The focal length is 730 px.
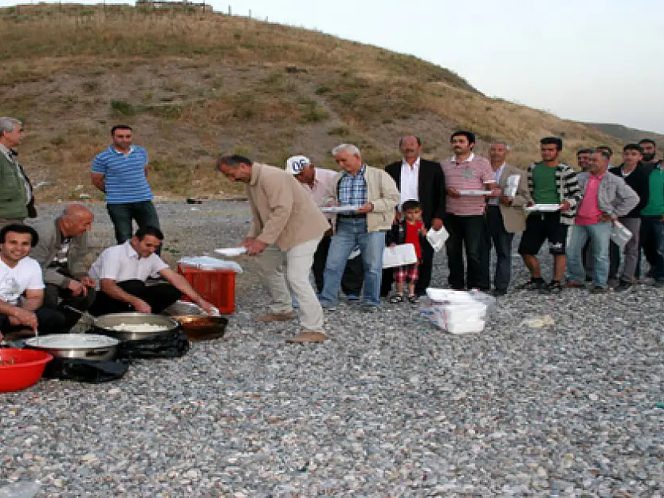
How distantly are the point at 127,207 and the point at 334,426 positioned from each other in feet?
15.5

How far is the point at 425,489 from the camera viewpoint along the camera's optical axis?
3799 mm

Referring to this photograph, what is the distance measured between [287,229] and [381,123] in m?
31.1

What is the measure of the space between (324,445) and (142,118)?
31.9m

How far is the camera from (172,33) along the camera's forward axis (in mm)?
51904

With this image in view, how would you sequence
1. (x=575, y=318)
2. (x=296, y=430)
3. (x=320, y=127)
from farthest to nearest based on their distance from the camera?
(x=320, y=127)
(x=575, y=318)
(x=296, y=430)

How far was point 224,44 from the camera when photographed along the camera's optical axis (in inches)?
1974

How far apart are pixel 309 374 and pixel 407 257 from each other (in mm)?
2904

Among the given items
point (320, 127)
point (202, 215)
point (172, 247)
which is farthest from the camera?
point (320, 127)

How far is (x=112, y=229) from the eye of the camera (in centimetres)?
1499

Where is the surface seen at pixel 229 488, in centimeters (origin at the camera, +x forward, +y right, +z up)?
(373, -53, -124)

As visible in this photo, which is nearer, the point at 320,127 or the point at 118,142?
the point at 118,142

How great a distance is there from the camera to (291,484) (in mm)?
3816

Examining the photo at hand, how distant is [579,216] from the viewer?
9.07m

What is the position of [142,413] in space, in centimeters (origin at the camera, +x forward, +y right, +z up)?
(480, -127, -110)

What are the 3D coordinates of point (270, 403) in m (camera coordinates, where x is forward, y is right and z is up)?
(5.10, -0.43, -1.09)

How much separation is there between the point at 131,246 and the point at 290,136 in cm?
2673

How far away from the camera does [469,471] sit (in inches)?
159

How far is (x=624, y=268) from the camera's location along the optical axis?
9505mm

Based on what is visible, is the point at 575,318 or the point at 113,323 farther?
the point at 575,318

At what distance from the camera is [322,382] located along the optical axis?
5623 millimetres

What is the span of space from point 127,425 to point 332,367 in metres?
1.96

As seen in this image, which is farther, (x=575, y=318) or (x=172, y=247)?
(x=172, y=247)
